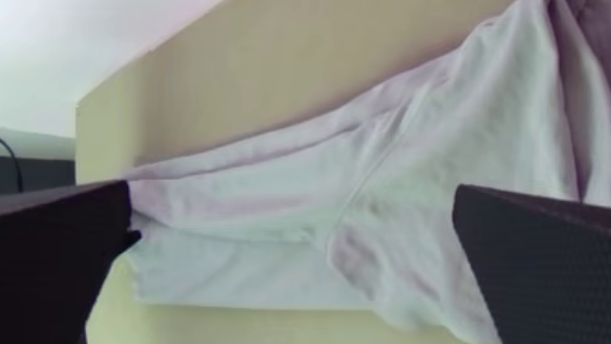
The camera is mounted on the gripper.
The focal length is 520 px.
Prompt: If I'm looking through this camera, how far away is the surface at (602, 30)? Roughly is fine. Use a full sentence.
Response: The estimated depth of the surface at (602, 30) from the camera is 24 cm.

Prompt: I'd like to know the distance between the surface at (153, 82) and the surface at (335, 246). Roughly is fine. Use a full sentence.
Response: The distance of the surface at (153, 82) from the surface at (335, 246) is about 40 cm.

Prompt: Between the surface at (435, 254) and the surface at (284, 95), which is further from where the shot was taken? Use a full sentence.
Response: Comparing the surface at (284, 95) with the surface at (435, 254), the object at greater depth is the surface at (284, 95).

